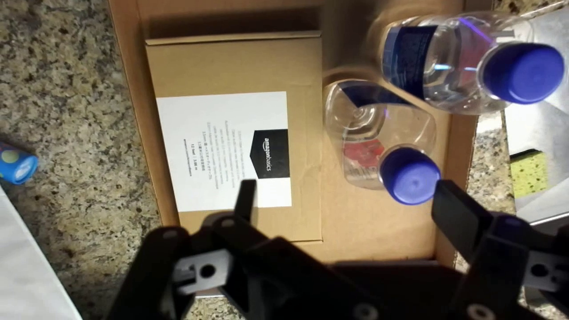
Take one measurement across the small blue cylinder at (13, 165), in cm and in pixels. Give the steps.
Real size ≈ 3.6 cm
Edge pixels: (7, 181), (21, 149)
Size in the image = sqrt((21 - 7)^2 + (181 - 149)^2) = 35 px
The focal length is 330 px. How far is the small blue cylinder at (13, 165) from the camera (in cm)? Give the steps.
Distance = focal length * real size / size in the image = 330 * 3.6 / 35 = 33.9 cm
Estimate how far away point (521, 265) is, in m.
0.088
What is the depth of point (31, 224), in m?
0.403
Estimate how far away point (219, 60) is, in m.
0.305
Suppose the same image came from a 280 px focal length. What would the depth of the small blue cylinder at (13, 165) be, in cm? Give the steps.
Distance = focal length * real size / size in the image = 280 * 3.6 / 35 = 28.8 cm
